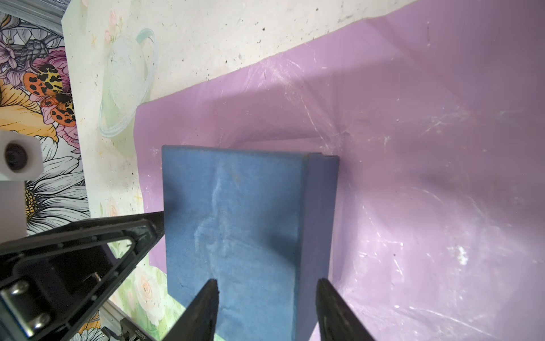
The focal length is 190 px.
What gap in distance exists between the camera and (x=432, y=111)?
0.396 ft

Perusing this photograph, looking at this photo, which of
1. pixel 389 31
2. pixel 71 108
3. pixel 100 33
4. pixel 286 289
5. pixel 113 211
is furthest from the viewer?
pixel 71 108

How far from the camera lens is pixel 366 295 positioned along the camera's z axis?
0.507ft

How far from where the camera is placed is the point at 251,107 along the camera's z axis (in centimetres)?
19.5

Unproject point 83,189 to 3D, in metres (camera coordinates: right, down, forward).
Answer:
(-0.554, 0.022, 0.573)

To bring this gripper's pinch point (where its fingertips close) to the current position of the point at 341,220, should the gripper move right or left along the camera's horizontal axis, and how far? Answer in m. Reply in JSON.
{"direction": "right", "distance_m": 0.062}

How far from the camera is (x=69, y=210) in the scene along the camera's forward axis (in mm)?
547

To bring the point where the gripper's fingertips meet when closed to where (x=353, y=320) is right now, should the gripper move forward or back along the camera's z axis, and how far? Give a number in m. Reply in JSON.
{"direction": "back", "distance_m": 0.029}

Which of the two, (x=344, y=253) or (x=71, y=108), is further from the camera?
(x=71, y=108)

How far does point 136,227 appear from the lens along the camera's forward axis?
0.432 ft

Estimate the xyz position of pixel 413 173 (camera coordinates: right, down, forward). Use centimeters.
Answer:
(9.9, -0.5, 12.9)

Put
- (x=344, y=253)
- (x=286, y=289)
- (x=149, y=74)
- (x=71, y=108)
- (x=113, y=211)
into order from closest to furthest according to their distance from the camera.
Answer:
(x=286, y=289)
(x=344, y=253)
(x=149, y=74)
(x=113, y=211)
(x=71, y=108)

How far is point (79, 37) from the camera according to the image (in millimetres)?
434

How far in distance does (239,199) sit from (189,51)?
0.716ft

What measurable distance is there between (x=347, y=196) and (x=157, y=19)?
1.089 ft

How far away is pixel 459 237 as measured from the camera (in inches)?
4.72

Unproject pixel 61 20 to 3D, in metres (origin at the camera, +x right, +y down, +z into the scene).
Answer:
(-0.526, -0.386, 0.488)

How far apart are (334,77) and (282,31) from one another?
0.066m

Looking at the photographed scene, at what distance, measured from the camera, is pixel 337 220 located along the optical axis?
160mm

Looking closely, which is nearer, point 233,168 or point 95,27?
point 233,168

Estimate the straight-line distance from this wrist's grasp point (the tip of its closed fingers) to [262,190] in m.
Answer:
0.047

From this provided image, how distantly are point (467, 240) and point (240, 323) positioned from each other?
152mm

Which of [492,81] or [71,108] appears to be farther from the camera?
[71,108]

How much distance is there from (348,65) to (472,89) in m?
0.073

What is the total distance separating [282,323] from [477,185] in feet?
0.452

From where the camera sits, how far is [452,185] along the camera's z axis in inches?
4.70

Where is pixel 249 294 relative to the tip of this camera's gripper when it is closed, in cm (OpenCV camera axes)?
(-1.0, 1.6, 2.5)
